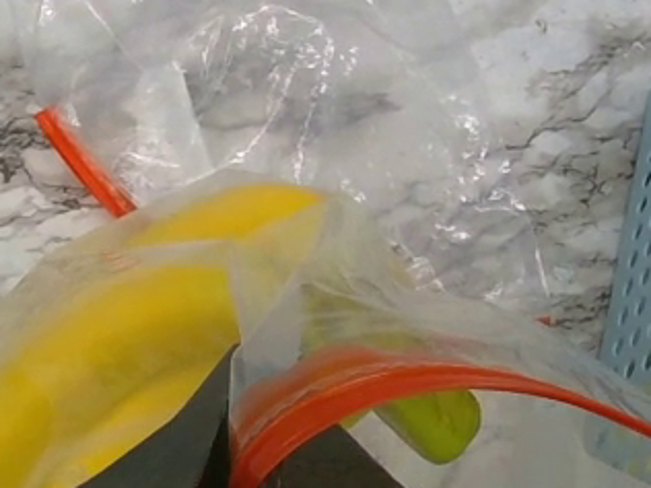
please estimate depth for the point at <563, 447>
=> around 35.9 cm
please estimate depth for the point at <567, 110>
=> around 43.4 cm
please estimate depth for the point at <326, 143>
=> around 39.9 cm
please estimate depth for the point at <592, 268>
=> around 40.3 cm
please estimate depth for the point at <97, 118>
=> around 38.0 cm
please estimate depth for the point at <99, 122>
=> around 37.9 cm
